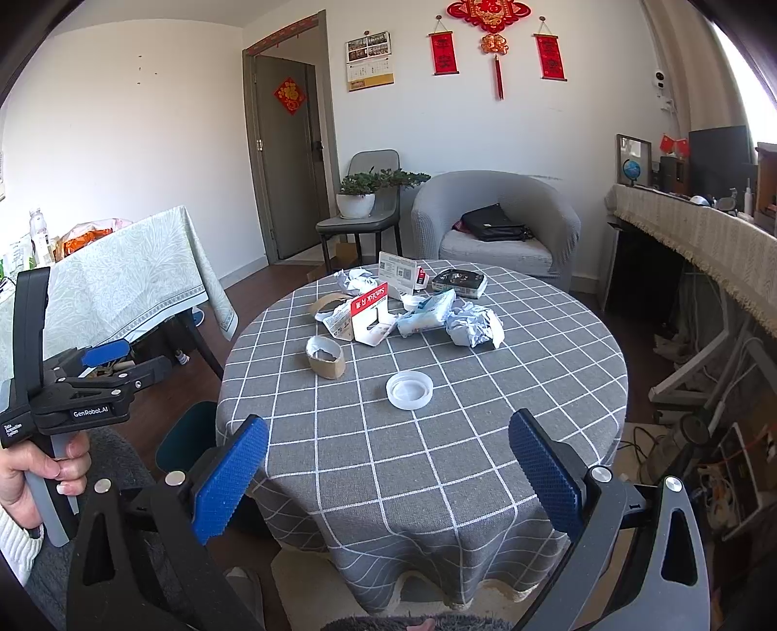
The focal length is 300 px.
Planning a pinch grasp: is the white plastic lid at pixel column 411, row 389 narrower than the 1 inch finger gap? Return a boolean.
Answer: False
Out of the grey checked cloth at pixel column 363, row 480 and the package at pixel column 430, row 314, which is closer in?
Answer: grey checked cloth
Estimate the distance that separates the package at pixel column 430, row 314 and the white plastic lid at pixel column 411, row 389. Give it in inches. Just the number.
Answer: 3
